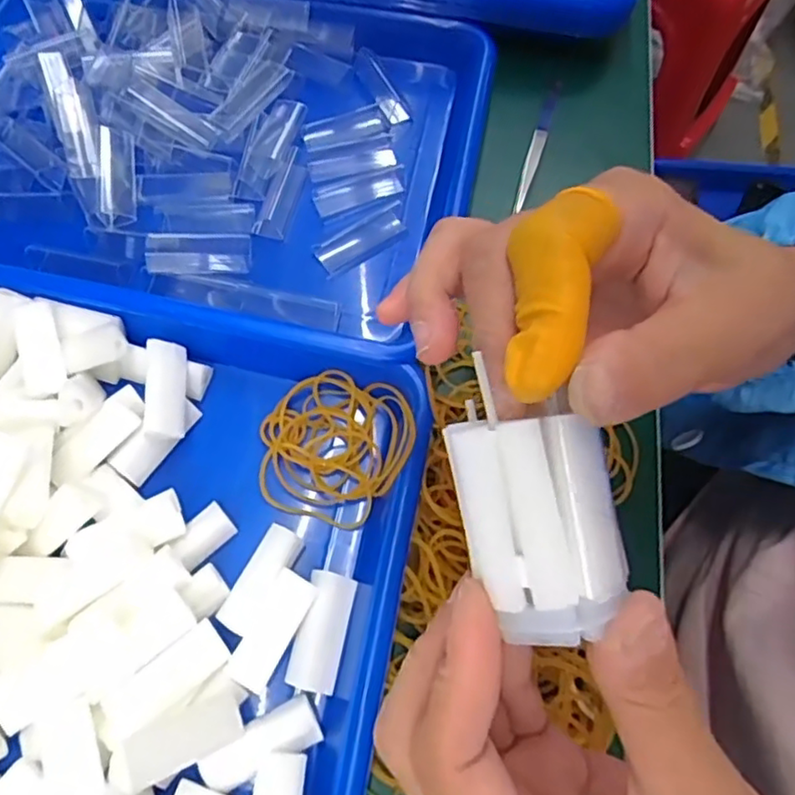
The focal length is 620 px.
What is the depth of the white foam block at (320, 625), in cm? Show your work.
Endpoints: (337, 573), (306, 692)
Physical size ~ 5.1 cm
Size in the image = sqrt((337 - 306)**2 + (692 - 573)**2) = 123 px
Depth = focal length * physical size / size in the image = 620 * 5.1 / 123 = 25.7 cm
